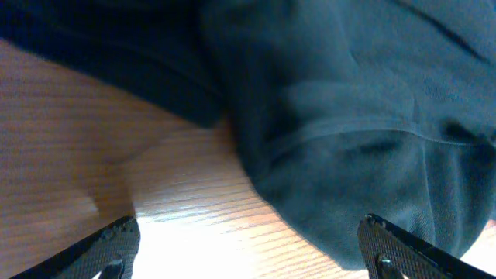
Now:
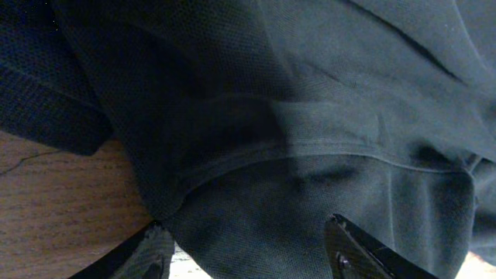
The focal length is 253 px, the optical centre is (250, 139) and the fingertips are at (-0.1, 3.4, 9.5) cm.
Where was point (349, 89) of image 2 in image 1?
[392, 74]
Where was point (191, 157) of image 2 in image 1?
[272, 132]
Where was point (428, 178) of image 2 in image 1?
[457, 150]
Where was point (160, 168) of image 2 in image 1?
[255, 141]
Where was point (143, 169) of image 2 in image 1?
[244, 141]
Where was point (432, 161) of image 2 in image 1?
[459, 136]
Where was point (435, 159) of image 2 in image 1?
[462, 134]
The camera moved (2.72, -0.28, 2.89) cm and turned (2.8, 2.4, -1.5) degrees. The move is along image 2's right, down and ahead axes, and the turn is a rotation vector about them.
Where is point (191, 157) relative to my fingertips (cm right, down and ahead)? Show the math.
Match in image 1: (272, 132)
Lens distortion: small
Corrected for the turn = (272, 132) rotated by (-2.8, -2.4, 1.5) degrees = (261, 145)
Disparity in x = 261 − 191 = 70 px
Pixels from centre = 261 − 250 = 11 px
Depth = (focal length × move right − pixels from centre × move ahead) / disparity = (253 × 2.72 − 11 × 2.89) / 70 = (688.16 − 31.79) / 70 = 656.37 / 70 = 9.4 cm
Right of the camera = (x − centre x) × depth / focal length = (191 − 250) × 9.4 / 253 = -2.2 cm
Down from the camera = (y − centre y) × depth / focal length = (157 − 139) × 9.4 / 253 = 0.7 cm
Offset = (right, down, depth) − fingertips = (-2.2, 0.7, 9.4) − (-0.1, 3.4, 9.5) = (-2.1, -2.7, -0.1) cm
Between the fingers? no
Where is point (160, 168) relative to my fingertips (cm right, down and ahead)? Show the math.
Match in image 1: (255, 141)
Lens distortion: small
Corrected for the turn = (255, 141) rotated by (-2.8, -2.4, 1.5) degrees = (244, 153)
Disparity in x = 244 − 160 = 84 px
Pixels from centre = 244 − 250 = -6 px
Depth = (focal length × move right − pixels from centre × move ahead) / disparity = (253 × 2.72 − (-6) × 2.89) / 84 = (688.16 − (-17.34)) / 84 = 705.5 / 84 = 8.4 cm
Right of the camera = (x − centre x) × depth / focal length = (160 − 250) × 8.4 / 253 = -3.0 cm
Down from the camera = (y − centre y) × depth / focal length = (168 − 139) × 8.4 / 253 = 1.0 cm
Offset = (right, down, depth) − fingertips = (-3.0, 1.0, 8.4) − (-0.1, 3.4, 9.5) = (-2.9, -2.4, -1.1) cm
Between the fingers? no
